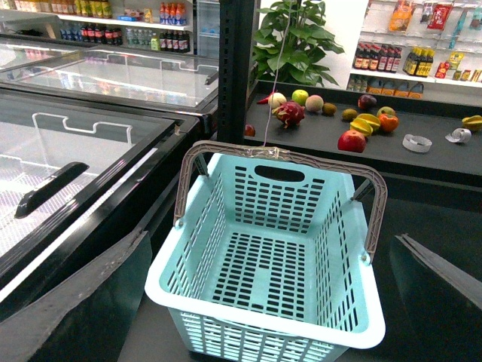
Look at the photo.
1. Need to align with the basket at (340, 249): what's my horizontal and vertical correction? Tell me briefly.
0.159m right and 0.279m down, roughly.
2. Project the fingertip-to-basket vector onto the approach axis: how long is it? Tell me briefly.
0.304m along the approach axis.
